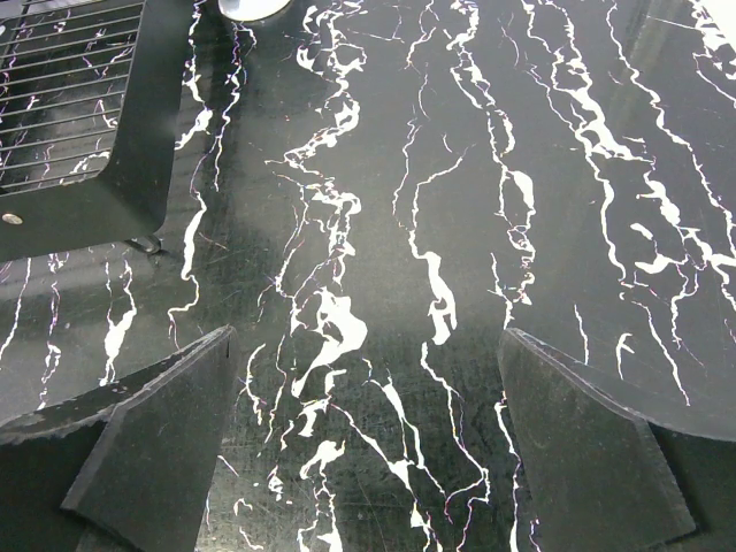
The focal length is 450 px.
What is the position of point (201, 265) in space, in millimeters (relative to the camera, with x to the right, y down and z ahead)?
(-99, -9, 262)

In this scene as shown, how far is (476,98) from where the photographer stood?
294mm

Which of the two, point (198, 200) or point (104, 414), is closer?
point (104, 414)

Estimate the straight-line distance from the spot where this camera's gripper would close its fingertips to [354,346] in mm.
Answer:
78

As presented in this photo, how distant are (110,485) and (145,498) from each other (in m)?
0.014

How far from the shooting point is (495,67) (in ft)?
1.001

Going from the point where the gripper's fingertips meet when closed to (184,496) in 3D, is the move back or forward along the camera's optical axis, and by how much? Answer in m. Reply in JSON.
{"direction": "back", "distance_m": 0.044}

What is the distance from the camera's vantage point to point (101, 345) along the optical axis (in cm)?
24.6

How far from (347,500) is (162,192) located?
19.4 centimetres

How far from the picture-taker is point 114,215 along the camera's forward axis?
0.233 metres

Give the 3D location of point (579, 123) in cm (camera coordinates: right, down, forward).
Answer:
(12.6, -9.6, 27.2)

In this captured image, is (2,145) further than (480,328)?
Yes

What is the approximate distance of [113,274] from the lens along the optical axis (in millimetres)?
268

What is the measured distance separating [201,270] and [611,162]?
243 mm

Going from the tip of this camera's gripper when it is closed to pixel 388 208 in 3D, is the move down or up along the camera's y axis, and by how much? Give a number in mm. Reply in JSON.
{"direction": "up", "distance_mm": 61}

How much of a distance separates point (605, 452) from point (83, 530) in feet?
0.293

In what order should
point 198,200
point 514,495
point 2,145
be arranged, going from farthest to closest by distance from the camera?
point 2,145, point 198,200, point 514,495

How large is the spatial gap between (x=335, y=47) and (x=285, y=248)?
0.584 feet

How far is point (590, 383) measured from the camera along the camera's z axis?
0.316 ft

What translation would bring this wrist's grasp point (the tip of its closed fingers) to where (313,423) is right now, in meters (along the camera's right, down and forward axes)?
(-0.026, 0.048, 0.062)

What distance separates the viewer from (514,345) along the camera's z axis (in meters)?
0.134

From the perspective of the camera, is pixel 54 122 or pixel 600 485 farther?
pixel 54 122

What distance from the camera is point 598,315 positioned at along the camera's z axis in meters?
0.216

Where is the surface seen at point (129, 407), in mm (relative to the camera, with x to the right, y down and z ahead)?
(-46, 24, 84)

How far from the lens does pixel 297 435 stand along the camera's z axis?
0.210 m

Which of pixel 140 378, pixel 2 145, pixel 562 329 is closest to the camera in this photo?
pixel 140 378

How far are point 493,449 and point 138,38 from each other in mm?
284
